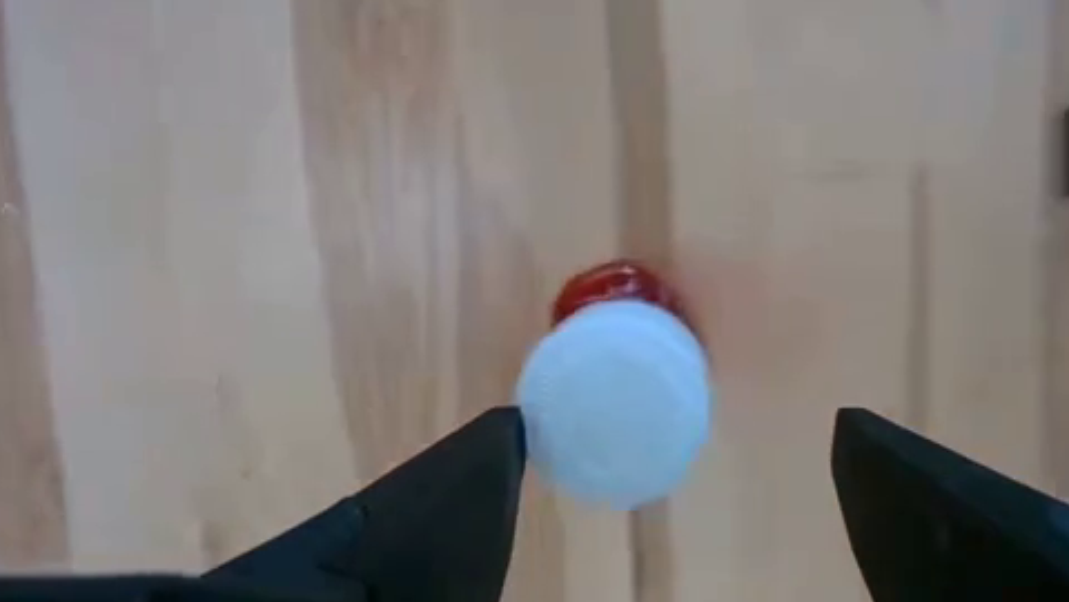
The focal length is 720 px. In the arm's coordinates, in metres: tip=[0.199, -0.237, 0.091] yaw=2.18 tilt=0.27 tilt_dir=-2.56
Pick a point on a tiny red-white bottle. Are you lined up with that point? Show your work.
Tiny red-white bottle: at (615, 391)
Spot straight below the gripper: (681, 444)
Offset right in the image ≈ -0.010 m
Offset up in the image ≈ 0.009 m
Image right, in the arm's axes = (cos(yaw), sin(yaw)) = (cos(2.18), sin(2.18)) = (-0.572, 0.820)
Image up, in the arm's axes = (-sin(yaw), cos(yaw)) = (-0.820, -0.572)
Move = offset right × image right + offset up × image up = -0.010 × (-0.572, 0.820) + 0.009 × (-0.820, -0.572) = (-0.002, -0.013) m
Target = tip + move = (0.199, -0.237) + (-0.002, -0.013) = (0.197, -0.250) m
Distance to move = √((-0.002)² + (-0.013)²) = 0.013 m
Lined up (within 0.02 m)? 0.013 < 0.02, so yes
